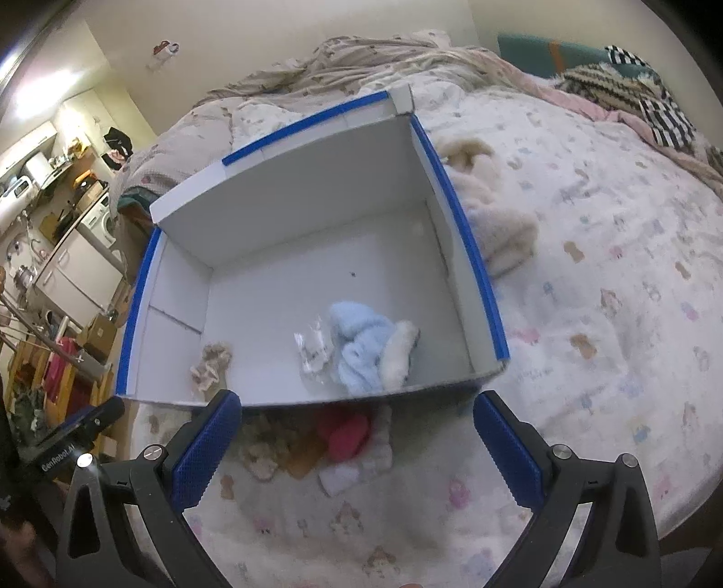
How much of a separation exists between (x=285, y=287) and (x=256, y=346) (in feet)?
0.254

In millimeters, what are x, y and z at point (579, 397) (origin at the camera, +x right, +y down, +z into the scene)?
(182, 82, 168)

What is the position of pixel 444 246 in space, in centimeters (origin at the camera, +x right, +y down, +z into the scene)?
(8.2, -4.8, 26.7)

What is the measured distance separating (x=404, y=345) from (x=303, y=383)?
0.114 meters

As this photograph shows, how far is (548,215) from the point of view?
285 mm

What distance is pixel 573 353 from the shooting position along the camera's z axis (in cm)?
19.3

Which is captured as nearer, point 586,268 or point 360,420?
point 360,420

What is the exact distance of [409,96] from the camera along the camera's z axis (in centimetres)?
22.0

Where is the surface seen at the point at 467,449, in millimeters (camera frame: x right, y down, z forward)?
(83, 119, 182)

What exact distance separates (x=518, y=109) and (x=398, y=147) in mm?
616

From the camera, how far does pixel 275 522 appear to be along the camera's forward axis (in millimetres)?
180

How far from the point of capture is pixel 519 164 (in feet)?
1.210

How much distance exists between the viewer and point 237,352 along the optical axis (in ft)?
1.001

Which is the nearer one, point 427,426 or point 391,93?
point 427,426

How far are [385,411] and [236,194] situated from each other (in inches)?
10.70

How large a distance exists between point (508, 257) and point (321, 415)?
9.29 inches

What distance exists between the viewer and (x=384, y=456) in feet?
0.609

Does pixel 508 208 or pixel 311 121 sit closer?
pixel 508 208

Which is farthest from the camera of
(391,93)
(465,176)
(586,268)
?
(391,93)

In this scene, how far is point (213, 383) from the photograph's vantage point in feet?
0.884

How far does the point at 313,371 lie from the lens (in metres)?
0.257

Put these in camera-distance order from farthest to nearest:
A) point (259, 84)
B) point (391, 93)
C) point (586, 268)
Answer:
point (259, 84), point (391, 93), point (586, 268)

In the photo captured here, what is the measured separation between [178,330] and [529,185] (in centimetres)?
51.5
